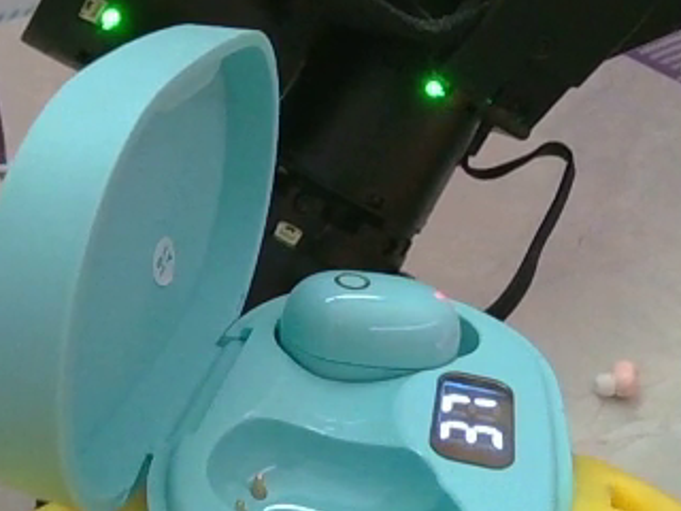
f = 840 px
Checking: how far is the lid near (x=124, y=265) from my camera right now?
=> 3.1 inches
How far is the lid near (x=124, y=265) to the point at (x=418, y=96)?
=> 6.2 inches
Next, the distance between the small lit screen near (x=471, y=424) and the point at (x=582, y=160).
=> 23.2 inches
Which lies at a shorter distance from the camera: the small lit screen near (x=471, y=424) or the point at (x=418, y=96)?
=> the small lit screen near (x=471, y=424)
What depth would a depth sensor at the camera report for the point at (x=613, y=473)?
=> 3.3 inches
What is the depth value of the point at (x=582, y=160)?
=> 25.2 inches
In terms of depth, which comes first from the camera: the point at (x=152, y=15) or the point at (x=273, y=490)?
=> the point at (x=273, y=490)
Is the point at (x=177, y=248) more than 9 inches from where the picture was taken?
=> no
